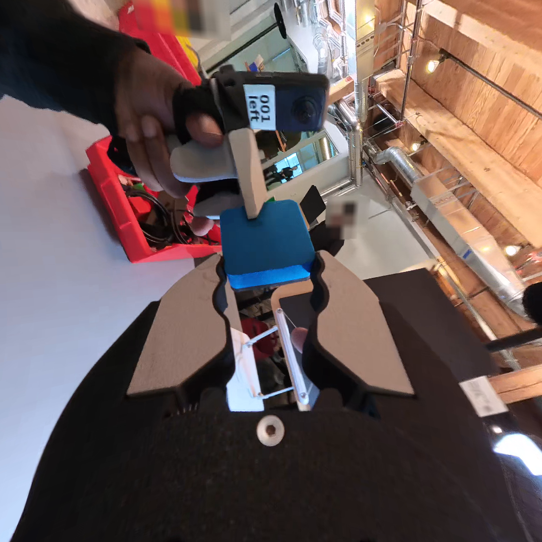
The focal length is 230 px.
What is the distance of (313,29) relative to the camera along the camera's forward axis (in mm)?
4691

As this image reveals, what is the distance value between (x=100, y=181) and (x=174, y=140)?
289 millimetres

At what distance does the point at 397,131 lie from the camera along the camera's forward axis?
467.0 centimetres

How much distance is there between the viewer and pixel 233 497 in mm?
41

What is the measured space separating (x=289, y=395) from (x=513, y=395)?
1982 mm

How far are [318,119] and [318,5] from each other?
249.53 inches

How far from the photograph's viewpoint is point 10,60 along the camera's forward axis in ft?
0.558

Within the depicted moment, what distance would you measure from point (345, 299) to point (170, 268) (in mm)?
484

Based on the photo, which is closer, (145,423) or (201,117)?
(145,423)

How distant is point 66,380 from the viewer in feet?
0.823

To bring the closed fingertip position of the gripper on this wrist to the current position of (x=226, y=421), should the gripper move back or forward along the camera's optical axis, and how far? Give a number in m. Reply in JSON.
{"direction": "back", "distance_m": 0.093}

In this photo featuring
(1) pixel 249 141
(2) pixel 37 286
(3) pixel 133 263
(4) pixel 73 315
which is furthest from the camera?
(3) pixel 133 263

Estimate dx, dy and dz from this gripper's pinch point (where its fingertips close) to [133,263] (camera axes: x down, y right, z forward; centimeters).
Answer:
(-0.5, -24.0, 25.4)

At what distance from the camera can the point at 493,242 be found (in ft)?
8.624

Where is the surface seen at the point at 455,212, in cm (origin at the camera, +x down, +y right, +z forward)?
(-73.9, 233.9, 288.3)

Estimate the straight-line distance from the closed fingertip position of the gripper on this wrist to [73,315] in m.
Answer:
0.290

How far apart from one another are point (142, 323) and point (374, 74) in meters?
5.512

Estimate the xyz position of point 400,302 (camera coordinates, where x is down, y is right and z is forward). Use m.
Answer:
(0.083, 0.340, 0.595)

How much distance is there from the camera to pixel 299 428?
1.95 inches

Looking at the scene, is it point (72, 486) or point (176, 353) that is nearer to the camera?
point (72, 486)

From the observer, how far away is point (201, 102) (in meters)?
0.148

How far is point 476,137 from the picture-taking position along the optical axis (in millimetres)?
2912

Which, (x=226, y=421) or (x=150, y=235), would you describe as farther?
(x=150, y=235)

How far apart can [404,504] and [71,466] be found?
0.066 m

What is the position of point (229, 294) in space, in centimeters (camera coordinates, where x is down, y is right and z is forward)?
(7.5, -13.3, 72.2)

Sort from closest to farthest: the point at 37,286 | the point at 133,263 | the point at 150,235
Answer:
1. the point at 37,286
2. the point at 133,263
3. the point at 150,235

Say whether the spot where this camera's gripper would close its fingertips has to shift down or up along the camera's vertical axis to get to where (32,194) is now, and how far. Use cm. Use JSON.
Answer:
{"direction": "up", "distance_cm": 9.1}
